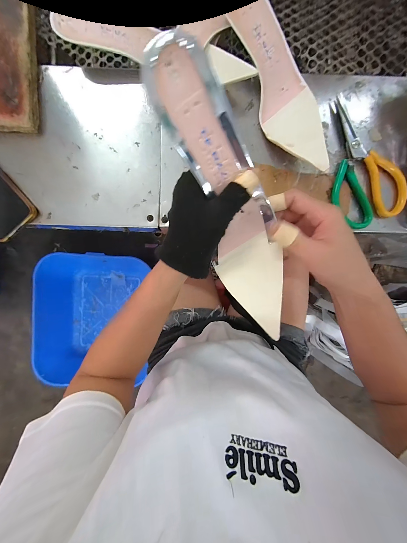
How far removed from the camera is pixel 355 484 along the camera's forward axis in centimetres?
13.8

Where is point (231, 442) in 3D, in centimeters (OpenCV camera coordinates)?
(2.3, 13.8, 15.9)

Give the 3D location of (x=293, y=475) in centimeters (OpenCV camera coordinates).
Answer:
(6.7, 15.0, 14.4)

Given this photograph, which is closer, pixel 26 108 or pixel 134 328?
pixel 134 328

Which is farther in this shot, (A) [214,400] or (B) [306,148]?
(B) [306,148]

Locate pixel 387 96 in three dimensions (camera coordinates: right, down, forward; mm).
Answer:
(281, -266, 299)

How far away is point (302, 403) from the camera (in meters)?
0.184

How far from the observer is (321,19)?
30.3 cm

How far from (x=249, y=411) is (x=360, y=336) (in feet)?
0.561

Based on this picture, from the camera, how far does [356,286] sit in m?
0.193

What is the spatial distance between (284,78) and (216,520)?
1.566 feet

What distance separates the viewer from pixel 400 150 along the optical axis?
0.310m

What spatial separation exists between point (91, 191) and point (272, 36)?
0.330 m

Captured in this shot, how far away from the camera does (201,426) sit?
0.161 metres

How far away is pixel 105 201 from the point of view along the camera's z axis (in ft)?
1.014

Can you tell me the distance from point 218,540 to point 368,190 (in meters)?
0.425

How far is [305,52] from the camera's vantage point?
304 millimetres

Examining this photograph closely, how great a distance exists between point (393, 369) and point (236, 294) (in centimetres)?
20.6

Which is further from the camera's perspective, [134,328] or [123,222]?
[123,222]

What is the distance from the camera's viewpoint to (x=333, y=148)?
30.2 centimetres

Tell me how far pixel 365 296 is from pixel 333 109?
0.950ft

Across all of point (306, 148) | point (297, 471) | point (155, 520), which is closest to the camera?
point (155, 520)

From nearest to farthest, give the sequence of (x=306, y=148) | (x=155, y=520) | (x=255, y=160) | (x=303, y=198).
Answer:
(x=155, y=520) < (x=303, y=198) < (x=306, y=148) < (x=255, y=160)
